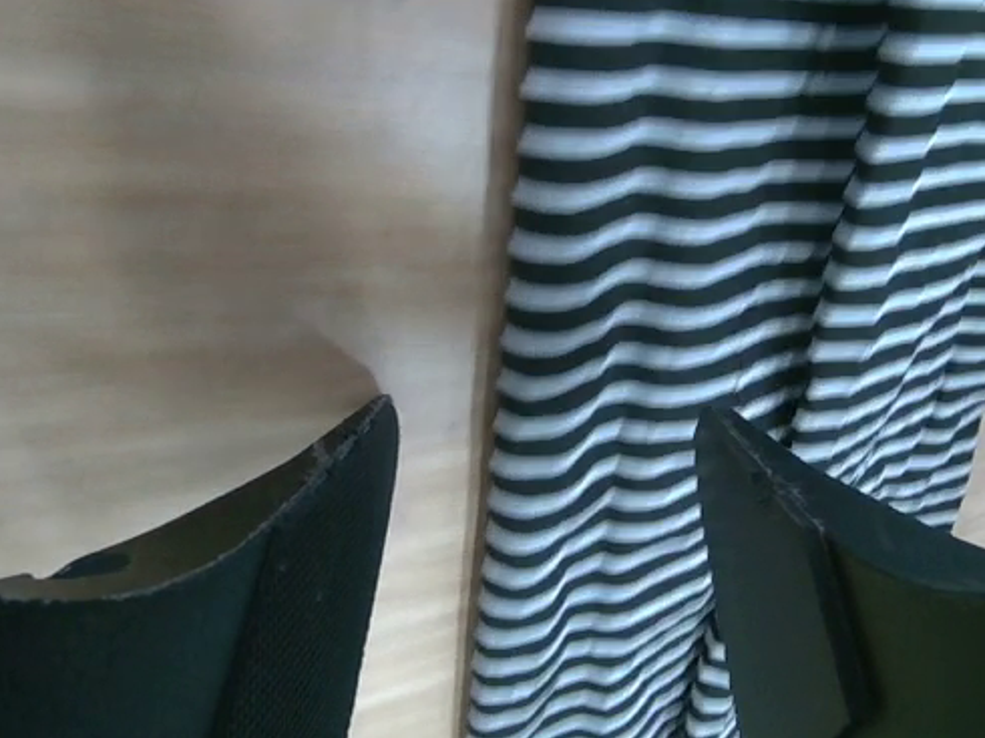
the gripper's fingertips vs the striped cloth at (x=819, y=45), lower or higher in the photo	lower
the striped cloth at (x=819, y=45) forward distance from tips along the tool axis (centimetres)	6.1
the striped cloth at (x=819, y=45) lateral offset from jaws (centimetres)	5.4 to the right
